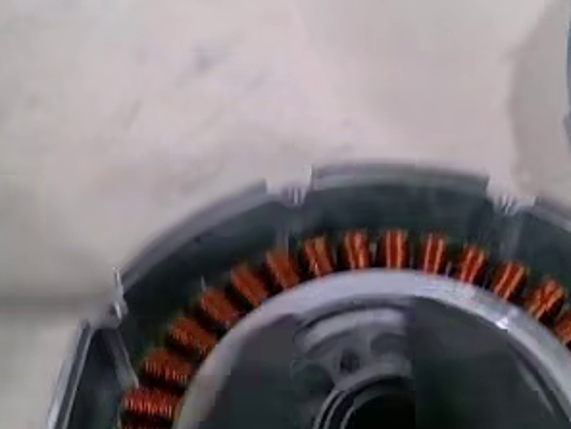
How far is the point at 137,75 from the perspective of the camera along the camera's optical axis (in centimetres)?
17.7

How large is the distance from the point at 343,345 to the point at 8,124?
0.102 metres

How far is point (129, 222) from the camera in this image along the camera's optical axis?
14.9 centimetres

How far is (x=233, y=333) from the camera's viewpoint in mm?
107

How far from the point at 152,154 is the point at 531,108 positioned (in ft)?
0.269

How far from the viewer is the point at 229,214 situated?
11.5 centimetres

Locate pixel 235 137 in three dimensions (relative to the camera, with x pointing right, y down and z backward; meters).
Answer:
(-0.011, -0.016, -0.164)

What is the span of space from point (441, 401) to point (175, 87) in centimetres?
11.7

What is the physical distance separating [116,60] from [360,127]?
0.060 m

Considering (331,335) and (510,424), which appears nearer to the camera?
(510,424)

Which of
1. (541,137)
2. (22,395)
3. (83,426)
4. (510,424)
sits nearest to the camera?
(510,424)

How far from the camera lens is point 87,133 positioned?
0.165 metres

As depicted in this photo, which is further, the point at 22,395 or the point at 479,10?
the point at 479,10

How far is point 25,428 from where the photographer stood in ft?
0.398

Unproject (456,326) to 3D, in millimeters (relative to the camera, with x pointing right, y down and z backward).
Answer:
(20, 13, -88)

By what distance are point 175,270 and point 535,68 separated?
10.5 cm

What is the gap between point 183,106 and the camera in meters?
0.170

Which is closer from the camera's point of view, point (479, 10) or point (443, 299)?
point (443, 299)

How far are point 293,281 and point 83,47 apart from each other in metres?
0.101

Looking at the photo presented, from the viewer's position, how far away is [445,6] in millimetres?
189

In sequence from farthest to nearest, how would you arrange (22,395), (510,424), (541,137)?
(541,137) → (22,395) → (510,424)

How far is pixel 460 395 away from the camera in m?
0.074

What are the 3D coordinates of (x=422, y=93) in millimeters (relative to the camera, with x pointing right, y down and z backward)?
(30, -27, -171)
